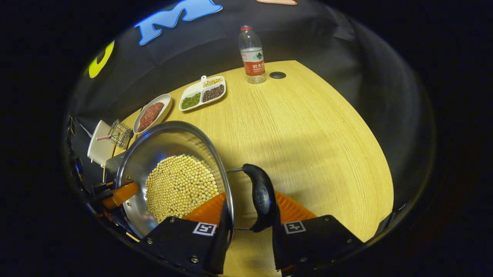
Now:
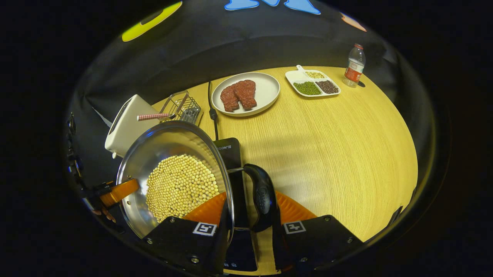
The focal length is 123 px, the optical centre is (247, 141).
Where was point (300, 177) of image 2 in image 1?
hidden
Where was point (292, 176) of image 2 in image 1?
hidden
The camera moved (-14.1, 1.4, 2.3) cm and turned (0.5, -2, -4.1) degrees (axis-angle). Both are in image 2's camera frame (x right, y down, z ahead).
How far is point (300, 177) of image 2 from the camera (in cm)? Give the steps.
Same point in image 1: hidden, so can't triangulate
Depth by eye: about 18.8 cm
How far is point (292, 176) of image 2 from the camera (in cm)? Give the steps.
Same point in image 1: hidden, so can't triangulate
Depth by eye: about 19.3 cm
